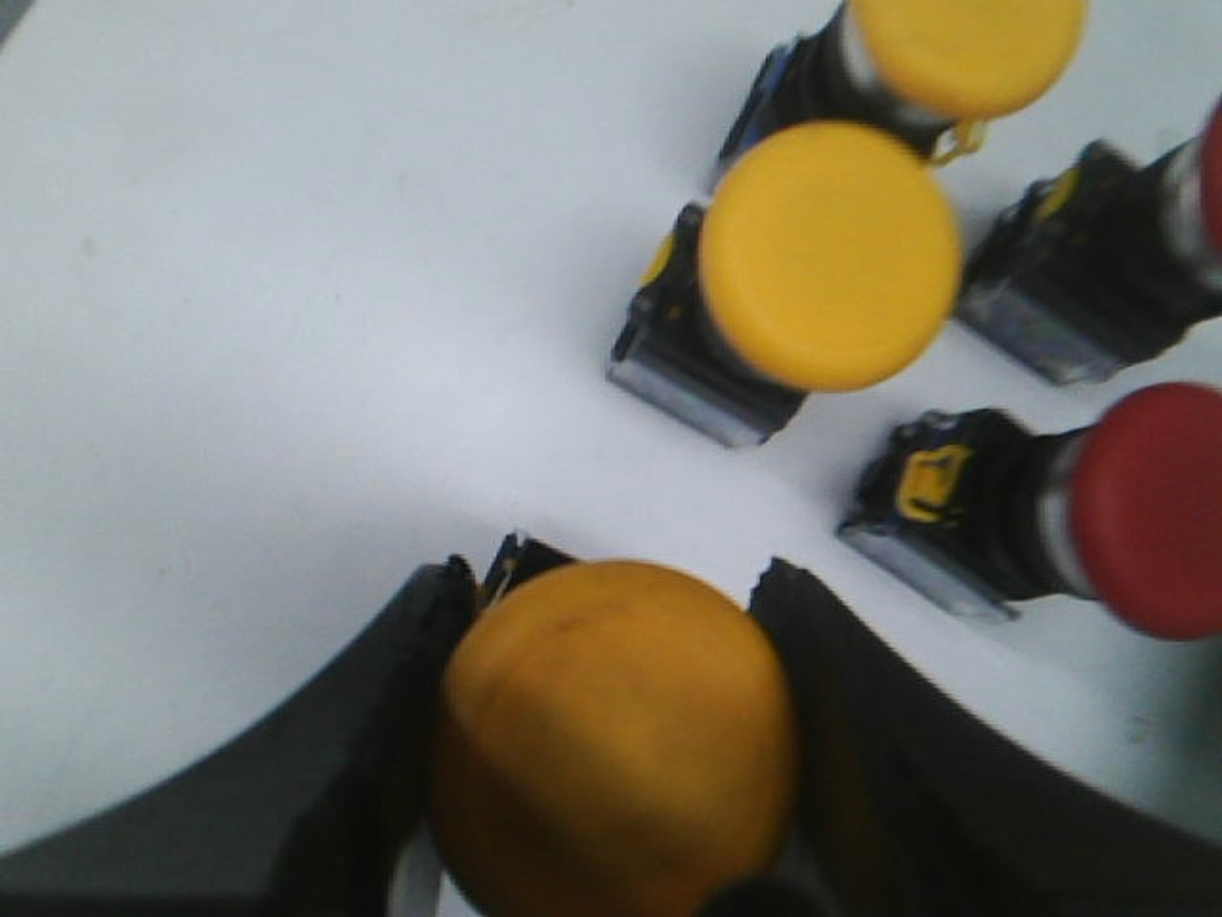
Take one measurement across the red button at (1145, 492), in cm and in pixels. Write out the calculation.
Actual span ≈ 3.6 cm
Opposite edges: (1145, 388), (1145, 631)
Apparent span = 631 - 388 = 243 px
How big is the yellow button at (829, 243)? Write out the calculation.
Actual span ≈ 3.9 cm
Opposite edges: (829, 123), (829, 388)
Apparent span = 388 - 123 = 265 px
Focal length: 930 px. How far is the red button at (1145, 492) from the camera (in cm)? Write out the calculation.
Distance = focal length * actual span / apparent span = 930 * 3.6 / 243 = 13.8 cm
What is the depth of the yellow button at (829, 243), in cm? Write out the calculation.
Distance = focal length * actual span / apparent span = 930 * 3.9 / 265 = 13.7 cm
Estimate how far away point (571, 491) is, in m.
0.20
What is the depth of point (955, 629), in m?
0.21
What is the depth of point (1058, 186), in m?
0.19
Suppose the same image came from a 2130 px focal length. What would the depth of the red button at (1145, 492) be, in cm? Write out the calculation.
Distance = focal length * actual span / apparent span = 2130 * 3.6 / 243 = 31.6 cm
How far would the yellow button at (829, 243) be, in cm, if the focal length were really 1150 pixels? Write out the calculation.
Distance = focal length * actual span / apparent span = 1150 * 3.9 / 265 = 16.9 cm
